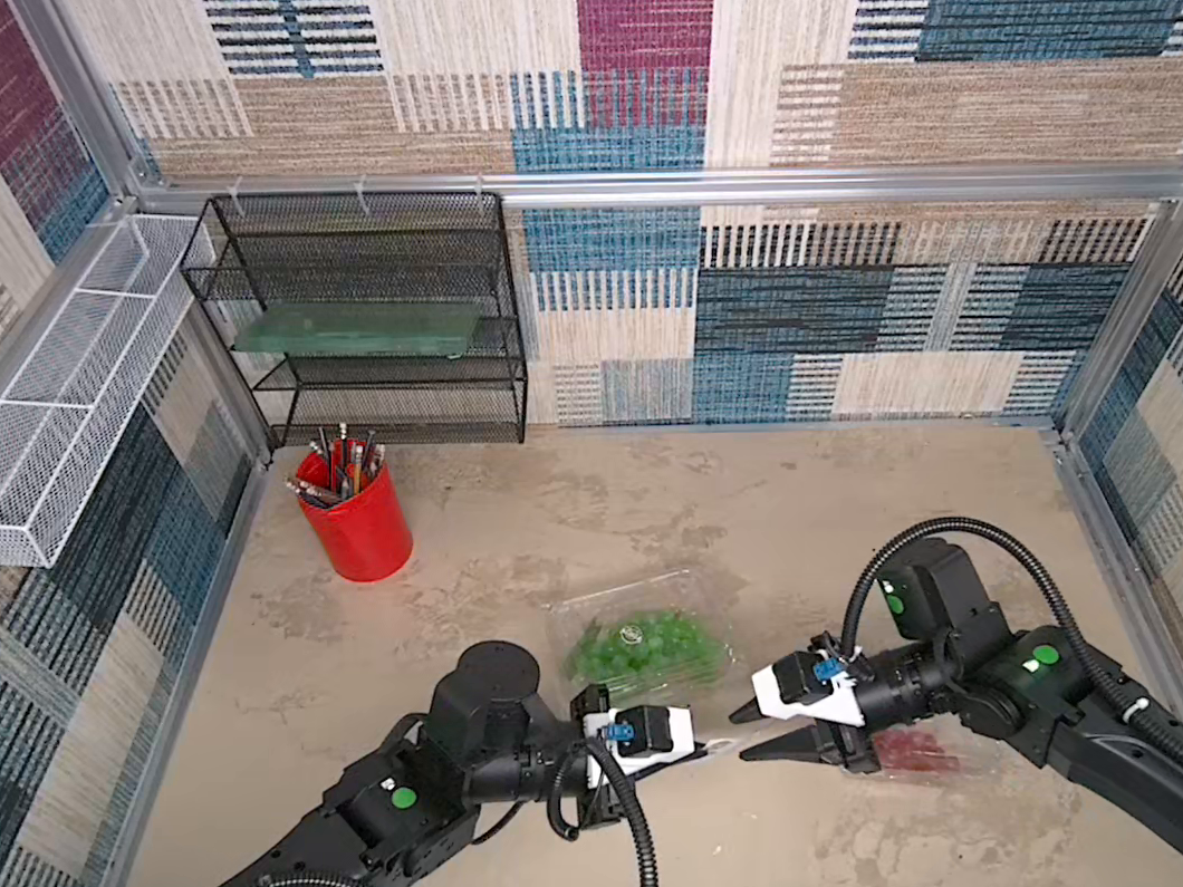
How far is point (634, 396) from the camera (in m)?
1.24
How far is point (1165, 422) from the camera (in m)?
1.06
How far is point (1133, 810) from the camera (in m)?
0.51
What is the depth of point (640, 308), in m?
1.12
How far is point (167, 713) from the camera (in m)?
1.01
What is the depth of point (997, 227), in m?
1.03
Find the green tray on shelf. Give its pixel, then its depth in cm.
(299, 329), 100.0 cm
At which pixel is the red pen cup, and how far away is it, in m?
(349, 499), 0.971 m
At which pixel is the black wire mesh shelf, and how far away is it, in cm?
(337, 310), 109.2 cm
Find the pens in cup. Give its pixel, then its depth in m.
(340, 470), 1.008 m
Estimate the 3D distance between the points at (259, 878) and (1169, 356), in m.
1.12
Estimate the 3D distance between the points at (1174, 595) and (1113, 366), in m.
0.33
